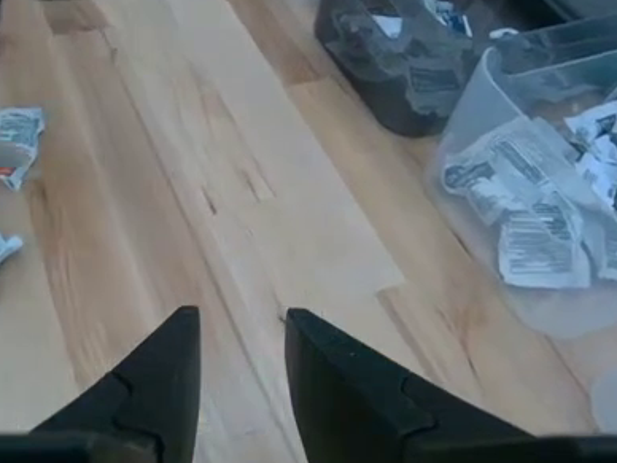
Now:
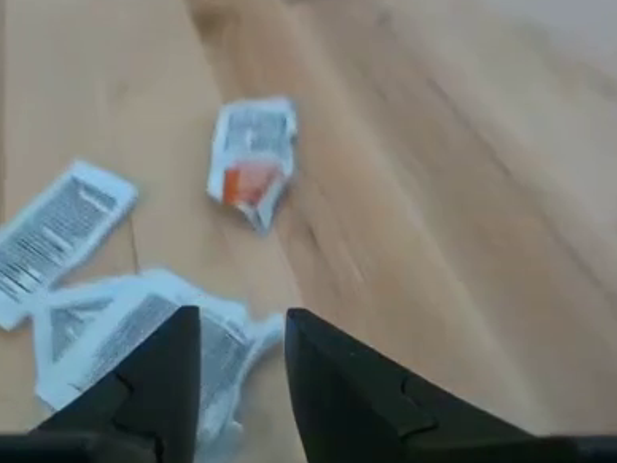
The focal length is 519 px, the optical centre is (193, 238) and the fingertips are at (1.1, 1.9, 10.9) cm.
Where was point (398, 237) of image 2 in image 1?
[92, 197]
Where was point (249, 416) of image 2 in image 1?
out of view
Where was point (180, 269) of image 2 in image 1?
out of view
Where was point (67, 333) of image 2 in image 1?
out of view
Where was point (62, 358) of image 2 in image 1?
out of view
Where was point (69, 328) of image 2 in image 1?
out of view
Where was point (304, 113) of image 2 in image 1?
[51, 117]
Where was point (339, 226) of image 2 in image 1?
[60, 189]
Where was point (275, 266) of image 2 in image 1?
[20, 212]
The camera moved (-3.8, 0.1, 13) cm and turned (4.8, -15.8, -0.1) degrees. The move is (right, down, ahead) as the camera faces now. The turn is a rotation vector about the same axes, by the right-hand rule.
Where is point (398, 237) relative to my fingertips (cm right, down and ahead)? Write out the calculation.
Match in image 1: (92, 197)
Lens distortion: small
Without the rotation = (92, 197) rotated by (-4.8, 15.8, 0.1) degrees = (237, 241)
Shift in x = 237 - 398 = -161 px
Pixels from centre = 237 - 193 = 44 px
Depth = (focal length · move right - pixels from centre · move ahead) / shift = (519 · (-3.8) - 44 · 13) / (-161) = (-1972.2 - 572) / (-161) = -2544.2 / (-161) = 15.8 cm
Right of the camera = (x - centre x) · depth / focal length = (398 - 193) · 15.8 / 519 = 6.2 cm
Down from the camera = (y - centre y) · depth / focal length = (237 - 238) · 15.8 / 519 = 0.0 cm
From the fingertips = (right, down, depth) - fingertips = (6.2, 0.0, 15.8) - (1.1, 1.9, 10.9) = (5.1, -1.9, 4.9) cm
Between the fingers? no
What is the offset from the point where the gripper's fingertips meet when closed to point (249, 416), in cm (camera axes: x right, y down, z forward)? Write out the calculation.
Match in image 1: out of view, so can't triangulate
Depth by eye ≈ 13.1 cm
Right of the camera = (x - centre x) · depth / focal length = (249 - 193) · 13.1 / 519 = 1.4 cm
Down from the camera = (y - centre y) · depth / focal length = (416 - 238) · 13.1 / 519 = 4.5 cm
From the fingertips = (right, down, depth) - fingertips = (1.4, 4.5, 13.1) - (1.1, 1.9, 10.9) = (0.3, 2.6, 2.2) cm
Between the fingers? no
